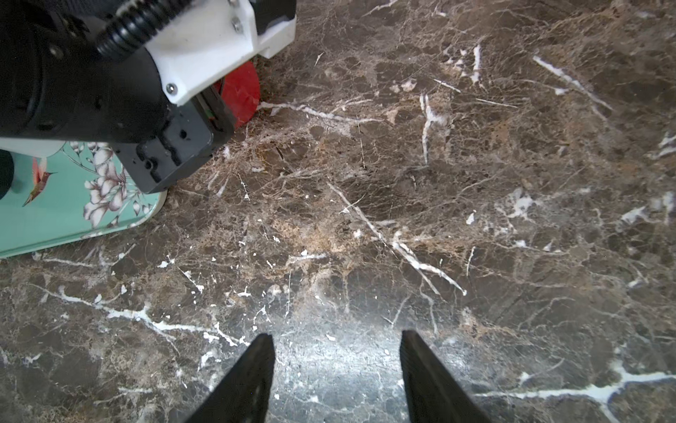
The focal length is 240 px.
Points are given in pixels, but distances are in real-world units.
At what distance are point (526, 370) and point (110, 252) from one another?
18.78 inches

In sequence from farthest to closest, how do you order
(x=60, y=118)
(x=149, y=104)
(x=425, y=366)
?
(x=149, y=104) → (x=60, y=118) → (x=425, y=366)

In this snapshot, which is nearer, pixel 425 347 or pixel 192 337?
pixel 425 347

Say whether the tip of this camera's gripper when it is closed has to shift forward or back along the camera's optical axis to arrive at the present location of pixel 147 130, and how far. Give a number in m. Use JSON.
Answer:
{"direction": "forward", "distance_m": 0.043}

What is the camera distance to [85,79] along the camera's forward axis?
0.100 metres

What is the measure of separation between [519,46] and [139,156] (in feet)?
1.147

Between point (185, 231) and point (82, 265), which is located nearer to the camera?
point (185, 231)

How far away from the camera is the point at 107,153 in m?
0.311

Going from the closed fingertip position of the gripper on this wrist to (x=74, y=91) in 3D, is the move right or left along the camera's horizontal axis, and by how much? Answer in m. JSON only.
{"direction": "left", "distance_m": 0.108}

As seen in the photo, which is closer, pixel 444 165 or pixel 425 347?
pixel 425 347

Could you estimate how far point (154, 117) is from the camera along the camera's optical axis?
13.5cm

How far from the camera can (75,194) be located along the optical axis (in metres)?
0.314

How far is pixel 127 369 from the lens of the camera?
0.923 feet

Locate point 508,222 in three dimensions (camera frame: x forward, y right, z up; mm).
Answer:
(228, 165, -13)

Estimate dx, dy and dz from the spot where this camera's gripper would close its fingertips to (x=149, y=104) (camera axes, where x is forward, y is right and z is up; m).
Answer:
(0.035, -0.103, 0.104)

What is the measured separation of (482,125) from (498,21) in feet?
0.353

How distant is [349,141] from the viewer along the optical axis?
263 millimetres

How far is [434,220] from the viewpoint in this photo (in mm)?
240

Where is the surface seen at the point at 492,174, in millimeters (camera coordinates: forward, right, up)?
(235, 153, 32)

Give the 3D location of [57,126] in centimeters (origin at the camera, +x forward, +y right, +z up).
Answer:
(9.9, -11.7, 3.2)

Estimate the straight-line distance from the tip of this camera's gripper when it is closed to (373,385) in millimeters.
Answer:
184

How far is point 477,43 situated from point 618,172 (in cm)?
17.5

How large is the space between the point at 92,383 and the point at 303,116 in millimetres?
396

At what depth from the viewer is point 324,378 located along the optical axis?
0.796 feet

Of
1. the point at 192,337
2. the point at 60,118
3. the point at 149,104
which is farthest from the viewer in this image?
the point at 192,337

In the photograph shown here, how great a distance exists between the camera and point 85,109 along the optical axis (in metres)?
0.103

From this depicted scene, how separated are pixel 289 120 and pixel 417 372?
262mm
